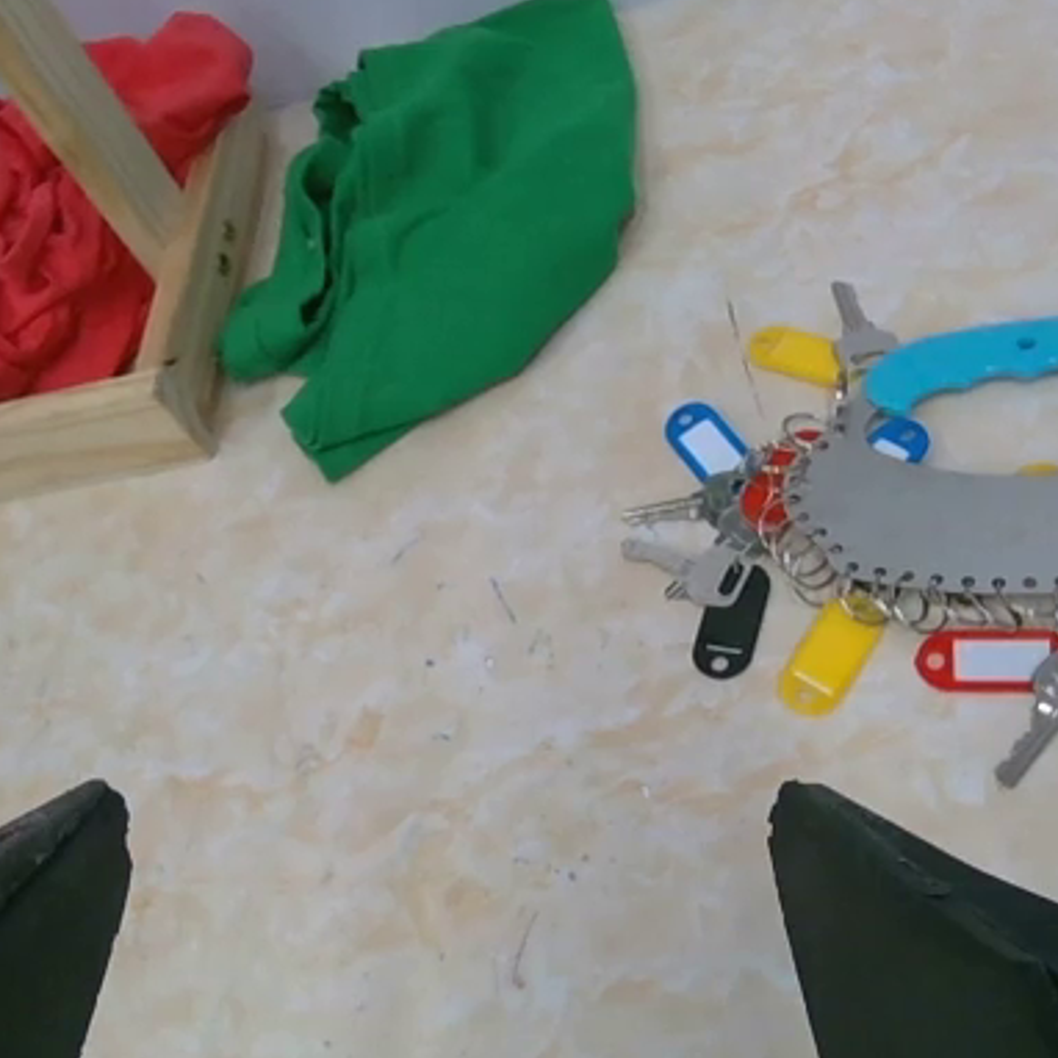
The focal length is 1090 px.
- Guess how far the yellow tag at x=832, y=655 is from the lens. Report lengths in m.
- about 0.381 m
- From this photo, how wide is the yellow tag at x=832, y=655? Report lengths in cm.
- about 2.3 cm
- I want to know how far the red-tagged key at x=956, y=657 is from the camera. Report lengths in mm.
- about 368 mm
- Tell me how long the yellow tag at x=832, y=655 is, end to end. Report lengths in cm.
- about 4.4 cm
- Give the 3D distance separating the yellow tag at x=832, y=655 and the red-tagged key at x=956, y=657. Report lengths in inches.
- about 1.6 in
